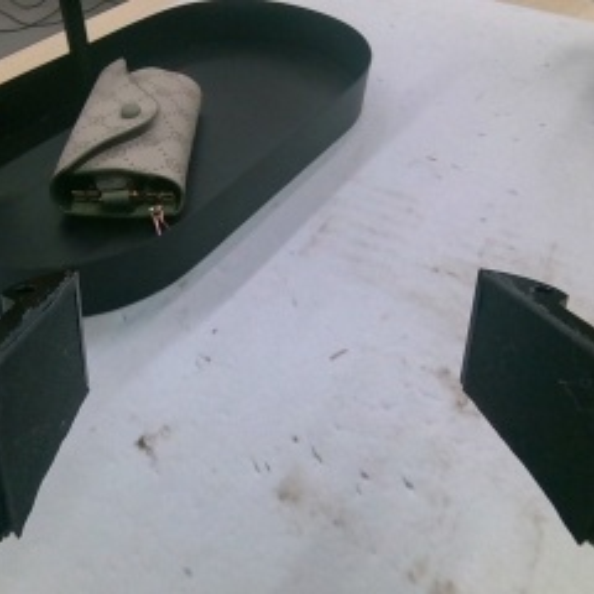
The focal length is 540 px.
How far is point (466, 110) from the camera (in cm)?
33.6
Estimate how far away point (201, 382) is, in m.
0.199
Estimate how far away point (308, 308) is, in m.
0.224
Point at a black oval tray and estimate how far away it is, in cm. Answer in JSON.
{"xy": [275, 60], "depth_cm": 37.5}
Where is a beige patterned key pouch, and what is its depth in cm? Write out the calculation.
Pixel: (120, 176)
Endpoints: (73, 133), (188, 153)
Apparent size = √((188 - 73)² + (153 - 133)²) = 117 px
Actual size ≈ 5.6 cm
Depth = focal length · actual size / apparent size = 540 · 5.6 / 117 = 25.8 cm
